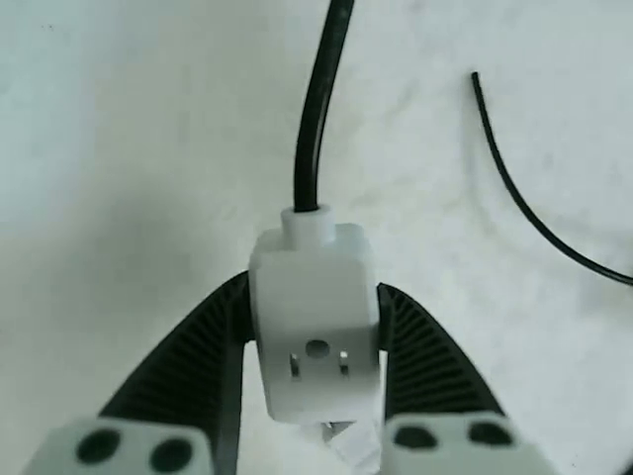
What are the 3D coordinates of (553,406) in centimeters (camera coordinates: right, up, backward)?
(9.7, -7.2, -19.2)

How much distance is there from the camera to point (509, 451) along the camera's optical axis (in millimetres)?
72

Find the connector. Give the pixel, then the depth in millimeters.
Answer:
(314,341), 118 millimeters

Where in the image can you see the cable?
[318,119]

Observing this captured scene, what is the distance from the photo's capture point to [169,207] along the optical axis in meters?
0.182

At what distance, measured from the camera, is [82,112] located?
181 mm

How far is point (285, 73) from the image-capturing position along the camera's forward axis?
0.188m

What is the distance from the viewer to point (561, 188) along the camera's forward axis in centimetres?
19.5

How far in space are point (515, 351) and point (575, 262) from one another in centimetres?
4.7

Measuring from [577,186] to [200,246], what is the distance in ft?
0.538

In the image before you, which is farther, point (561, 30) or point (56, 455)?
point (561, 30)

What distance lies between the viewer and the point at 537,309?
193 millimetres

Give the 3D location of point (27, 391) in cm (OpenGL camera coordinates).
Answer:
(-11.8, -6.1, -17.6)

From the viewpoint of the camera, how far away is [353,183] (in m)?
0.188

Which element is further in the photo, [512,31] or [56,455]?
[512,31]

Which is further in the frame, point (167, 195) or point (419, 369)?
point (167, 195)

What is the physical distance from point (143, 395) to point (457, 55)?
7.04 inches

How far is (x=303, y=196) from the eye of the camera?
0.112 meters

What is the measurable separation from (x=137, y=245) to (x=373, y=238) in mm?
96
